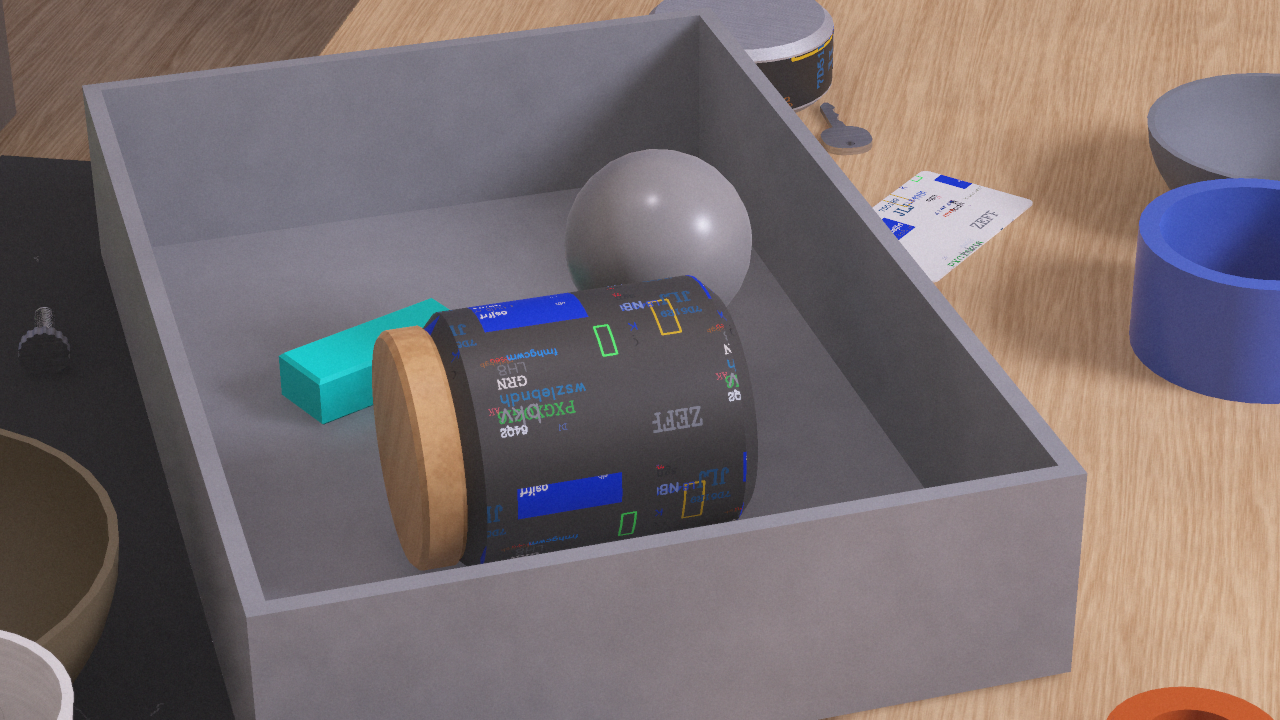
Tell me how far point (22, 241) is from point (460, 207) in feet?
0.592

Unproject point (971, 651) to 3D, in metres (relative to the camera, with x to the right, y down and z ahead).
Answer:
(0.104, 0.092, 0.902)

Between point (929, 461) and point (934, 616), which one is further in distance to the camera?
point (929, 461)

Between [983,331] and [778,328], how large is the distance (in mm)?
80

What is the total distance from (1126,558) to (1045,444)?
0.100 meters

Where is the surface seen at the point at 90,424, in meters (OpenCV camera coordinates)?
(-0.202, 0.024, 1.055)

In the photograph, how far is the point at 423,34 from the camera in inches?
53.80

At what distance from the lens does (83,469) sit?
0.912m

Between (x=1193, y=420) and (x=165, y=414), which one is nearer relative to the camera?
(x=165, y=414)

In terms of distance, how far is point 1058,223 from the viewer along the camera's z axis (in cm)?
119.3

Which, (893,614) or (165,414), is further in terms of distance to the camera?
(165,414)

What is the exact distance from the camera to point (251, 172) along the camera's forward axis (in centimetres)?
116.5

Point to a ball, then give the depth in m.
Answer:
[658, 224], 0.991 m

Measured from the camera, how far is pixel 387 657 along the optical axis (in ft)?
2.751

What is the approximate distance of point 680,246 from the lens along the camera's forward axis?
991mm

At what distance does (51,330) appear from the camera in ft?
3.538

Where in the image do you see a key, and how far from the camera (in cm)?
(843,135), 125.9 cm

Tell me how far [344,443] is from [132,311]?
0.095 m

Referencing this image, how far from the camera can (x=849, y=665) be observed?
0.890 metres
